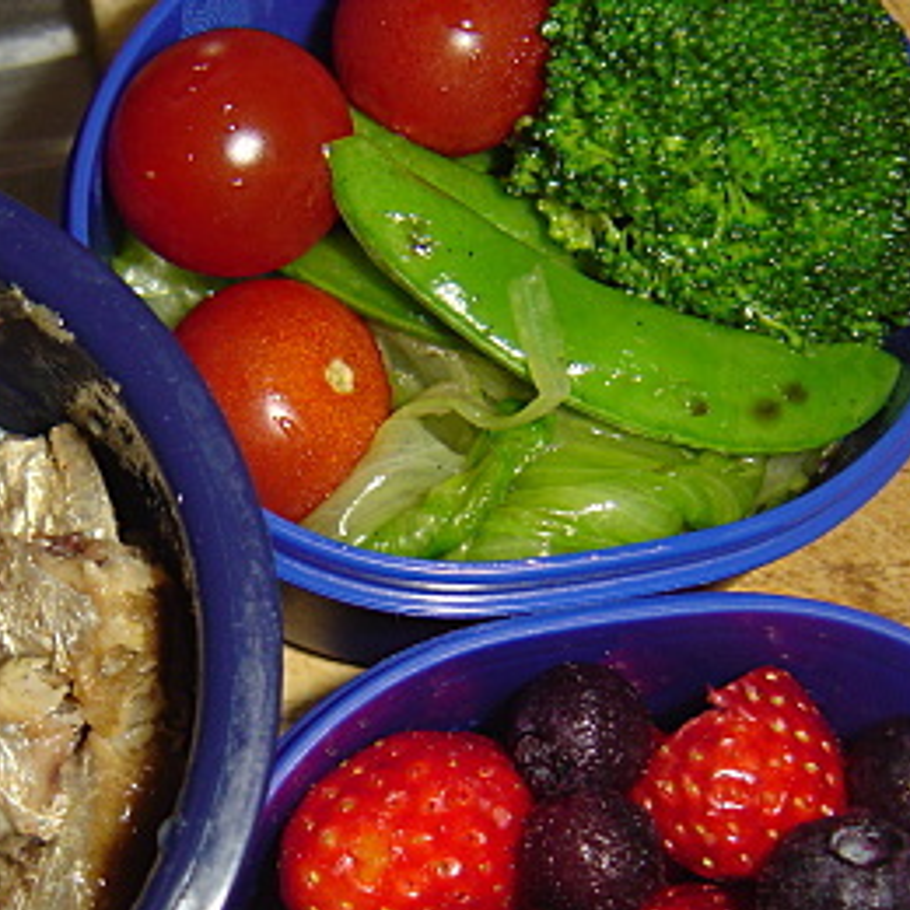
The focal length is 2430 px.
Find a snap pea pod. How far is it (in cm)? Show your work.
Location: (603, 327)
Edge pixels: (337, 201), (848, 432)
Size in pixels = √((848 - 337)² + (432 - 201)²) = 561 px
Actual size ≈ 6.4 cm
Depth = focal length · actual size / size in pixels = 2430 · 6.4 / 561 = 27.7 cm
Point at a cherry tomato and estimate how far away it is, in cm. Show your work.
Location: (225, 152)
Edge pixels: (187, 267), (267, 33)
Size in pixels = √((267 - 187)² + (267 - 33)²) = 247 px
Actual size ≈ 2.8 cm
Depth = focal length · actual size / size in pixels = 2430 · 2.8 / 247 = 27.5 cm
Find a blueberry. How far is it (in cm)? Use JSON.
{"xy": [845, 894], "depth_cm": 24.2}
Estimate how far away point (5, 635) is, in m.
0.247
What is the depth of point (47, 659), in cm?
24.5
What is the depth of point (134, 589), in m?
0.245
